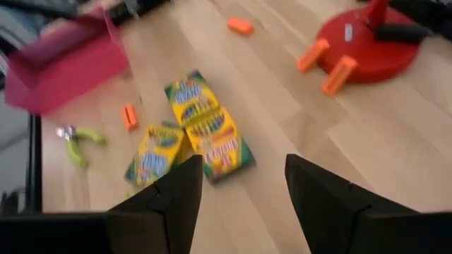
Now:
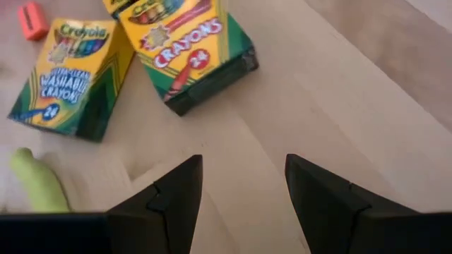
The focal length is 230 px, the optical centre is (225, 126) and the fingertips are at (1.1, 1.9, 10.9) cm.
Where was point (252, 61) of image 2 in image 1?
[252, 162]
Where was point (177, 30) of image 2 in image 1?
[216, 143]
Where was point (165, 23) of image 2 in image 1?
[210, 138]
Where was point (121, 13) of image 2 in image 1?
[187, 127]
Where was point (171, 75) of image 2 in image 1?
[212, 167]
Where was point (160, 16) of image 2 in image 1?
[207, 133]
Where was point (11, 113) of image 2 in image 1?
[125, 176]
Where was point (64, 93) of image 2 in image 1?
[153, 167]
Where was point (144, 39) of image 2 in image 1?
[199, 146]
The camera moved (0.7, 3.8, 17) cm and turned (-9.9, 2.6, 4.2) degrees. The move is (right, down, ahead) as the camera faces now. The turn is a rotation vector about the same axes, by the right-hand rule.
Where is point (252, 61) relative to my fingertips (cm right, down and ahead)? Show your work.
Match in image 1: (252, 162)
Lens distortion: small
Corrected for the turn = (252, 162) rotated by (9.9, -2.6, -4.2) degrees = (242, 120)
Disparity in y = 120 - 61 = 59 px
Pixels from centre = 120 - 126 = -6 px
Depth = (focal length * move down - pixels from centre * move ahead) / disparity = (230 * 3.8 - (-6) * 17) / 59 = (874 - (-102)) / 59 = 976 / 59 = 16.5 cm
Right of the camera = (x - centre x) * depth / focal length = (252 - 225) * 16.5 / 230 = 1.9 cm
Down from the camera = (y - centre y) * depth / focal length = (61 - 126) * 16.5 / 230 = -4.7 cm
Offset = (right, down, depth) - fingertips = (1.9, -4.7, 16.5) - (1.1, 1.9, 10.9) = (0.8, -6.6, 5.6) cm
Between the fingers? no
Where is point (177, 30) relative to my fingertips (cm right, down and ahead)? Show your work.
Match in image 1: (216, 143)
Lens distortion: small
Corrected for the turn = (216, 143) rotated by (9.9, -2.6, -4.2) degrees = (205, 104)
Disparity in y = 104 - 30 = 74 px
Pixels from centre = 104 - 126 = -22 px
Depth = (focal length * move down - pixels from centre * move ahead) / disparity = (230 * 3.8 - (-22) * 17) / 74 = (874 - (-374)) / 74 = 1248 / 74 = 16.9 cm
Right of the camera = (x - centre x) * depth / focal length = (177 - 225) * 16.9 / 230 = -3.5 cm
Down from the camera = (y - centre y) * depth / focal length = (30 - 126) * 16.9 / 230 = -7.1 cm
Offset = (right, down, depth) - fingertips = (-3.5, -7.1, 16.9) - (1.1, 1.9, 10.9) = (-4.6, -9.0, 6.0) cm
Between the fingers? no
